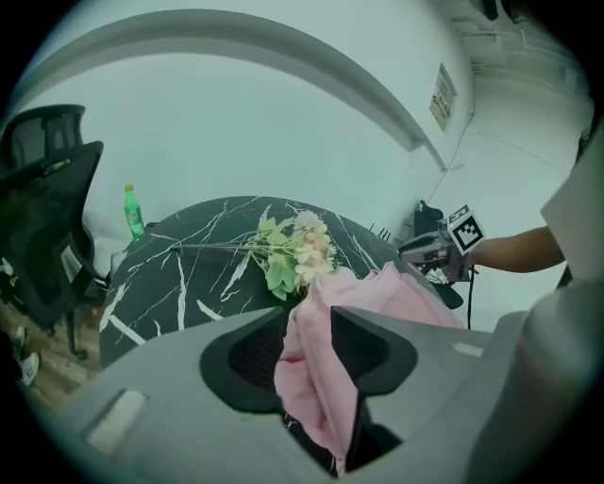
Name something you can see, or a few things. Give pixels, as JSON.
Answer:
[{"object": "green bottle", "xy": [133, 211]}]

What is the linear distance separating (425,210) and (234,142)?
173.9cm

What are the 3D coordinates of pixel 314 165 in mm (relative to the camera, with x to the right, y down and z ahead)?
(61, -437, 814)

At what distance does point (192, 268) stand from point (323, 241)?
0.208m

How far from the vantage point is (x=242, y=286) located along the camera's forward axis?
200 millimetres

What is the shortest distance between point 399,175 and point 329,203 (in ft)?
2.534

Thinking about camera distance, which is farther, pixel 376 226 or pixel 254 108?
pixel 376 226

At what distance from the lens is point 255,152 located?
65.0cm

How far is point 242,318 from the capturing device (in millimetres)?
75

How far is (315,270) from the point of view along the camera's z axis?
18.4cm

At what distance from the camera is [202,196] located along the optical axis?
2.162ft

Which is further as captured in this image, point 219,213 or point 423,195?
point 423,195

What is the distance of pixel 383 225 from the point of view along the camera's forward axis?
137.6cm

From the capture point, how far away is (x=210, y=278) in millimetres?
190

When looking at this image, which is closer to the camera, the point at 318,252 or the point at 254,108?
the point at 318,252

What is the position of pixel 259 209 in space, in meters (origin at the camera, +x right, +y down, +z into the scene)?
(-0.147, -0.091, 0.444)

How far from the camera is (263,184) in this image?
0.765 meters

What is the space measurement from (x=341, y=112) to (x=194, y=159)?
83.8 cm
